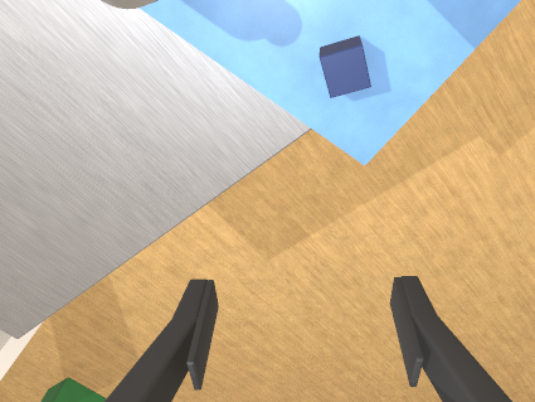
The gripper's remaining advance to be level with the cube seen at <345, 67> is 8.3 in.
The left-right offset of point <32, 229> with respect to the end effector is 12.0 in to the left.
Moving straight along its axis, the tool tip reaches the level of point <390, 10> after 9.5 in.
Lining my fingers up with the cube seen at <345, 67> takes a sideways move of 1.3 in to the right.
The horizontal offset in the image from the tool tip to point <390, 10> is 2.8 in to the right.
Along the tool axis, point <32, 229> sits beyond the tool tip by 10.3 in.
